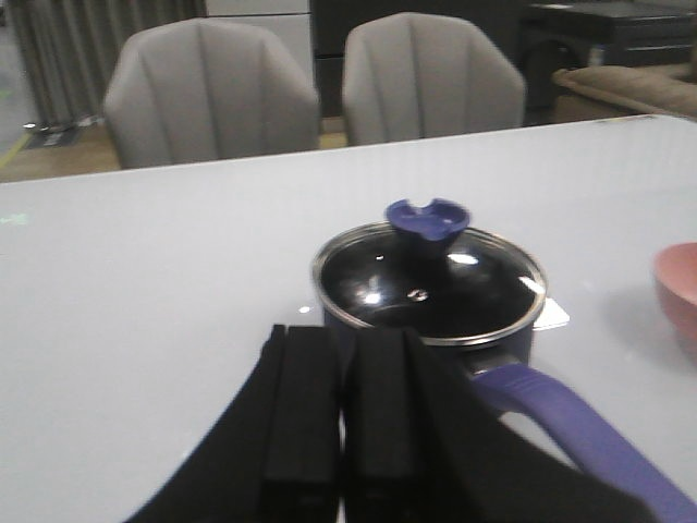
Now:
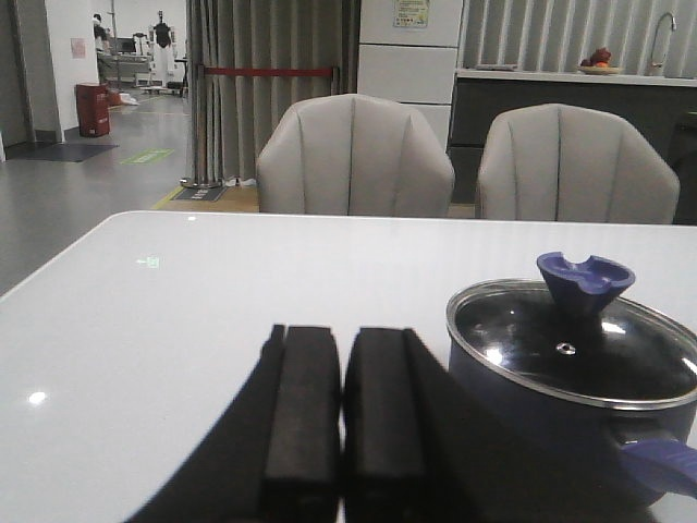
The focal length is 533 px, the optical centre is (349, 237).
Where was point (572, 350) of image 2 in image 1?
[423, 295]
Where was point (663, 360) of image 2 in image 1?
[503, 286]
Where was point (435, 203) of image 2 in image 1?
[304, 128]
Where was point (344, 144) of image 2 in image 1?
[198, 76]
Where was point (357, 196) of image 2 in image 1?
[223, 131]
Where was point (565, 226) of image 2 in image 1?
[421, 143]
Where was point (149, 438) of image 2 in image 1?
[24, 457]
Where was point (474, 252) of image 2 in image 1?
[342, 185]
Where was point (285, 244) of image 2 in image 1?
[147, 206]
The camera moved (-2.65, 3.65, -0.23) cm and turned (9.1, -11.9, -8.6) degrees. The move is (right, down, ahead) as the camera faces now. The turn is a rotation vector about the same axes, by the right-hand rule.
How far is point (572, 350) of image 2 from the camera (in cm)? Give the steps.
In image 1: (423, 295)
Lens distortion: small
Without the rotation = (423, 295) rotated by (-9.1, 11.9, 8.6) degrees = (528, 409)
Parallax in y = 409 - 350 = 59 px
Pixels from centre = 409 - 237 = 172 px
Depth = (focal length · move down - pixels from centre · move ahead) / parallax = (533 · 3.65 - 172 · (-0.23)) / 59 = (1945.45 - (-39.56)) / 59 = 1985.01 / 59 = 33.6 cm
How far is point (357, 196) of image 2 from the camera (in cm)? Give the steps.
In image 1: (223, 131)
Lens distortion: small
Without the rotation = (223, 131) rotated by (-9.1, 11.9, 8.6) degrees = (347, 210)
Parallax in y = 210 - 196 = 14 px
Pixels from centre = 210 - 237 = -27 px
Depth = (focal length · move down - pixels from centre · move ahead) / parallax = (533 · 3.65 - (-27) · (-0.23)) / 14 = (1945.45 - 6.21) / 14 = 1939.24 / 14 = 138.5 cm
